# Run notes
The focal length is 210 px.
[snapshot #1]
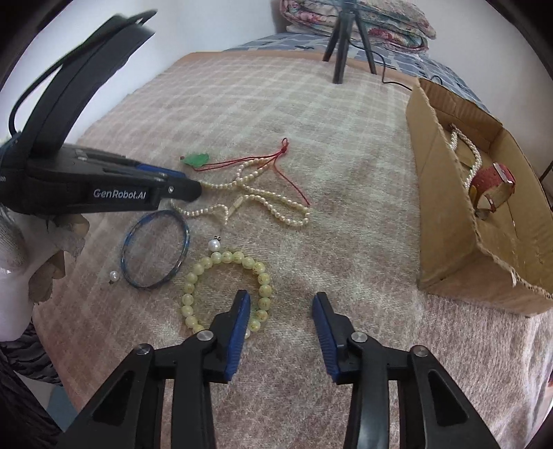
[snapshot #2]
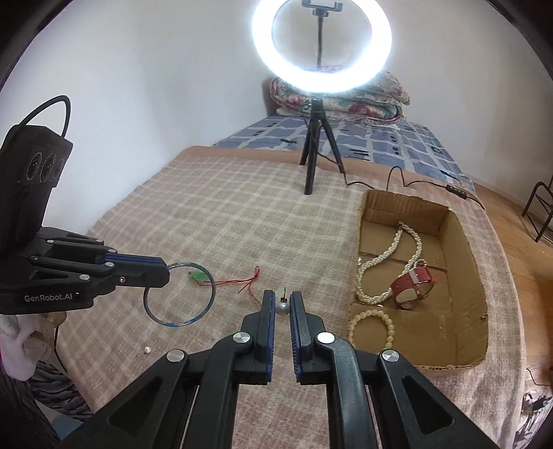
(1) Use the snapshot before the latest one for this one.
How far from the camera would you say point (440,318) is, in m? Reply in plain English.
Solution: 0.109 metres from the camera.
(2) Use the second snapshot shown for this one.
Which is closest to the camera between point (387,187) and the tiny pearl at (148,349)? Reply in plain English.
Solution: The tiny pearl at (148,349) is nearer.
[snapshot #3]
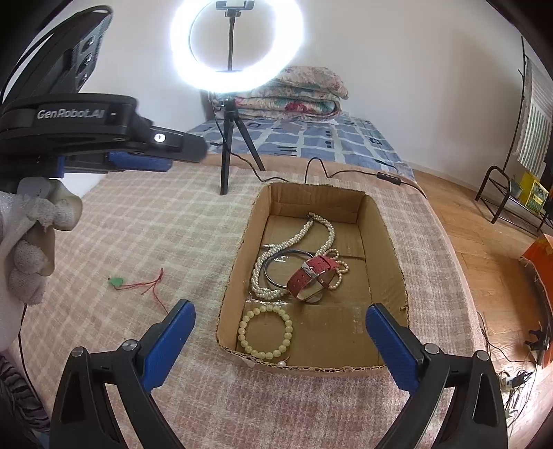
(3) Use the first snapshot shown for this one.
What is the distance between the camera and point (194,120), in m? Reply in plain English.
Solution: Roughly 0.225 metres.
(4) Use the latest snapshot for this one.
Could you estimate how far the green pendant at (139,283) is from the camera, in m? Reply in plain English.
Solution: Looks like 0.256 metres.
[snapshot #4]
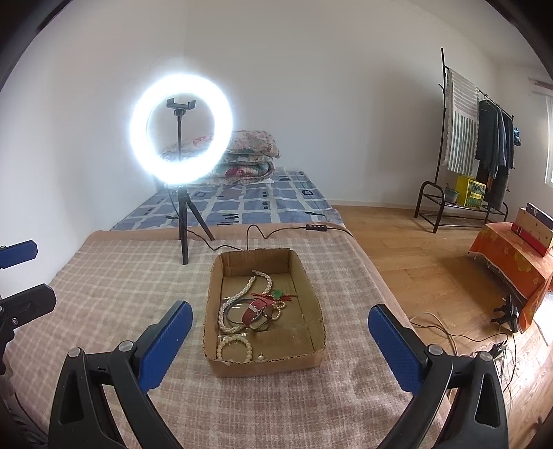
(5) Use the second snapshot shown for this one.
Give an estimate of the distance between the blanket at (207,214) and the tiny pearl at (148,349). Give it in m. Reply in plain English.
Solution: 0.272 metres or so.
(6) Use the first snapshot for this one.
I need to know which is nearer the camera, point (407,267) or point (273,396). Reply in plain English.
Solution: Point (273,396) is nearer the lens.
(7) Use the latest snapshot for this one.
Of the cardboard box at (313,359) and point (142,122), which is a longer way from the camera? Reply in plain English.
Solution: My answer is point (142,122).
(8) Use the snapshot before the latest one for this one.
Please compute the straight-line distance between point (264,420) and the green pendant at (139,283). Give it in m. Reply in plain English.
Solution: Around 0.242 metres, point to point.
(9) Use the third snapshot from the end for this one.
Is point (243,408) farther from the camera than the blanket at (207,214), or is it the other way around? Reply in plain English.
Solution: It would be the blanket at (207,214).
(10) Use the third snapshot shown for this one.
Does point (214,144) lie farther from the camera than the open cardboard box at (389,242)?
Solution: yep
